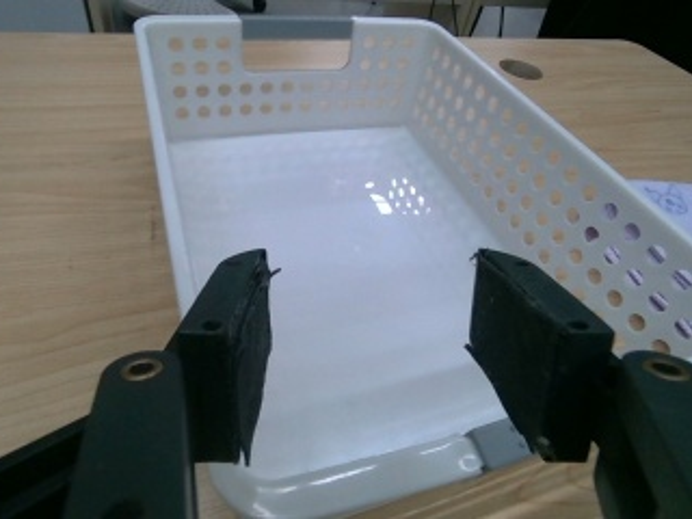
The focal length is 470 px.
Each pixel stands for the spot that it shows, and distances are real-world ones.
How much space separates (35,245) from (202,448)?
231 mm

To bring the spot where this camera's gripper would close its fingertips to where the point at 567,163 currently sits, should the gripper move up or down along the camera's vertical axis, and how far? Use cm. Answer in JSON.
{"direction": "up", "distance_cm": 5.3}

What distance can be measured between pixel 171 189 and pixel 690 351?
22.3cm

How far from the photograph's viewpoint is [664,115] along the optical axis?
0.500 metres

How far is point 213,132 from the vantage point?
336mm

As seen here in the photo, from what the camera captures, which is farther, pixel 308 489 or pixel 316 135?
pixel 316 135

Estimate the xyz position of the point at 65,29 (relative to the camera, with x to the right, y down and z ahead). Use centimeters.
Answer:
(-72.7, -59.9, 117.5)

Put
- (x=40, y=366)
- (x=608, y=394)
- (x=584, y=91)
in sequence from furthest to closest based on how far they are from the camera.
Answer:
1. (x=584, y=91)
2. (x=40, y=366)
3. (x=608, y=394)

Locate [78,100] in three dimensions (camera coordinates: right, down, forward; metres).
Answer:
(-0.207, -0.123, 0.352)

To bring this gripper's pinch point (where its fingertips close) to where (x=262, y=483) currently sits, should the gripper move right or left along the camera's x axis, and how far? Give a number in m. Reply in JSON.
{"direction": "left", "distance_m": 0.023}

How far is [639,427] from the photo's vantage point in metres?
0.062

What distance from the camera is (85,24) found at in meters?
1.190

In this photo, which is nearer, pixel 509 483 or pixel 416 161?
pixel 509 483

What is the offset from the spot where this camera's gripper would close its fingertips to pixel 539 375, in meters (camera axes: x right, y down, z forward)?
(0.027, 0.017, -0.034)

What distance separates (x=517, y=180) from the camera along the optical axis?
28.8cm

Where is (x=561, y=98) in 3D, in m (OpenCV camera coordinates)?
(0.220, -0.165, 0.490)

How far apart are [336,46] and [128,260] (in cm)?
35.4

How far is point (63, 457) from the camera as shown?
6.2 centimetres

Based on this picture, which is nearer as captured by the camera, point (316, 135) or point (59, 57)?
point (316, 135)

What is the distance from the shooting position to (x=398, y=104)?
37.9 cm

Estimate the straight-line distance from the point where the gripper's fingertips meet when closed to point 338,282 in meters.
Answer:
0.153

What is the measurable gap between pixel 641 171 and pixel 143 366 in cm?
45.1

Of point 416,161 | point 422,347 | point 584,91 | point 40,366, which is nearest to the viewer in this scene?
point 40,366

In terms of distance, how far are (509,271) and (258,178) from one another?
249 millimetres

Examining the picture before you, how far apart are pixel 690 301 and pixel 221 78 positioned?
0.292 metres

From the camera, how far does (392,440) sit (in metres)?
0.206

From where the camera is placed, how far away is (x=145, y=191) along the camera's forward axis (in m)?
0.292
